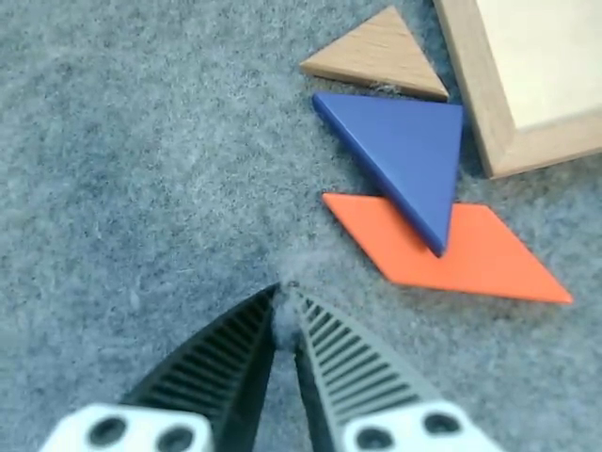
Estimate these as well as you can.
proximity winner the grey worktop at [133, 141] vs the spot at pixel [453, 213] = spot at pixel [453, 213]
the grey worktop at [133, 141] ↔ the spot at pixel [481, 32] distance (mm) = 124
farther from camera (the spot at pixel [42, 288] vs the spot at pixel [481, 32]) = spot at pixel [42, 288]
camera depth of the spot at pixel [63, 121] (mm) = 167
